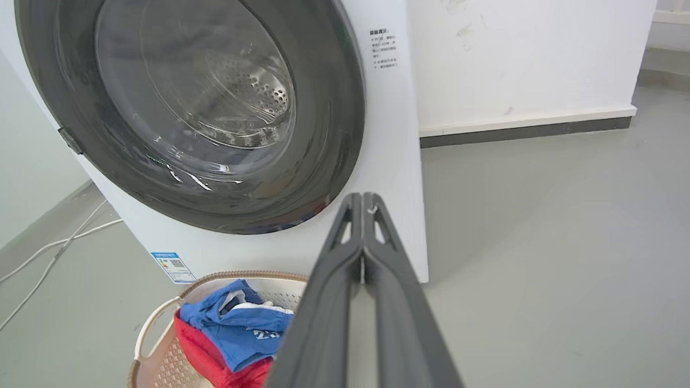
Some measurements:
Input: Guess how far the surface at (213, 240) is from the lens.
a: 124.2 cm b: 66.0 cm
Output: b
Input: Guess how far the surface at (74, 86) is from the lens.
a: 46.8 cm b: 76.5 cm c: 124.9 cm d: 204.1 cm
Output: a
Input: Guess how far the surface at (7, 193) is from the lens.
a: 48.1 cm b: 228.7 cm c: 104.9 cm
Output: c
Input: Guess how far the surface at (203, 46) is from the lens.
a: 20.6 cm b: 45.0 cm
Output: b
